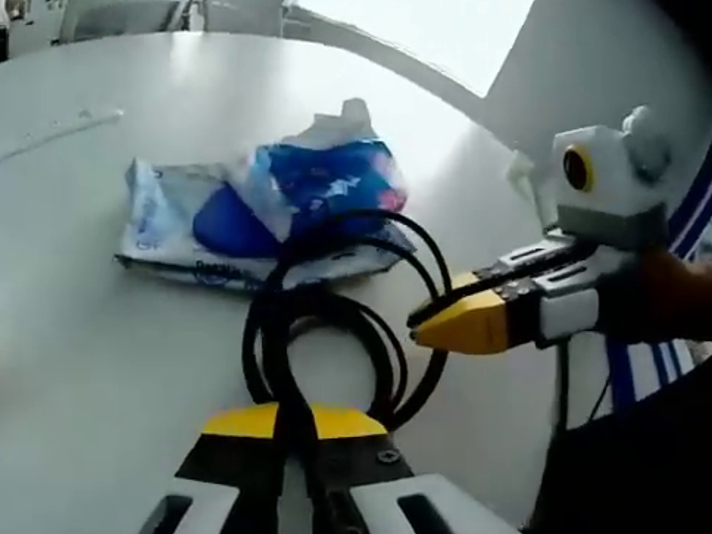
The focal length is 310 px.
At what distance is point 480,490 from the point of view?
0.176 meters

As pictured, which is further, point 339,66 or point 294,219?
point 339,66

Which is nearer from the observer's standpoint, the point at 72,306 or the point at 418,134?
the point at 72,306

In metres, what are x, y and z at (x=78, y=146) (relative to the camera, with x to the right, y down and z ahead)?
(-0.299, -0.133, 0.220)

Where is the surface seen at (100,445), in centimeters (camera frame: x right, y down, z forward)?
(-13.3, 10.1, 10.5)

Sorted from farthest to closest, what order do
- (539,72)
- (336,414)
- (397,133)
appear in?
(539,72) → (397,133) → (336,414)

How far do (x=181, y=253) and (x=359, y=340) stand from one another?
139 mm

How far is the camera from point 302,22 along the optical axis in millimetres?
1933

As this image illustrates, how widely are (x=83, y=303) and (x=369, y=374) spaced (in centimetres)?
20.3

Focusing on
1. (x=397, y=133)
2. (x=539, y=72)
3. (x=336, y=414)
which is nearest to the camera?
(x=336, y=414)

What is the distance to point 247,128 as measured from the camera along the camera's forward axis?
1.130 ft

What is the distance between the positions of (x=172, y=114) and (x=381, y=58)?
2.037 metres

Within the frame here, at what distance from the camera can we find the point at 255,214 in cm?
21.6

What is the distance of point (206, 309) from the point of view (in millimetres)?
186

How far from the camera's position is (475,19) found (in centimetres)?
135.9

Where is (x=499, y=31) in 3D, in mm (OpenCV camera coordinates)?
(933, -1379, 1330)

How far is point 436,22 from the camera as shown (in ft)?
4.974

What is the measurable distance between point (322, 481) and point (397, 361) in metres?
0.164

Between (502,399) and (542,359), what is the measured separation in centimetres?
9.7

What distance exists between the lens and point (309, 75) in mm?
576

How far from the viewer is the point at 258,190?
0.210 metres

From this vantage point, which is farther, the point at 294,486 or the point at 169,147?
the point at 169,147

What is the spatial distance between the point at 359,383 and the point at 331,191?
0.138 m
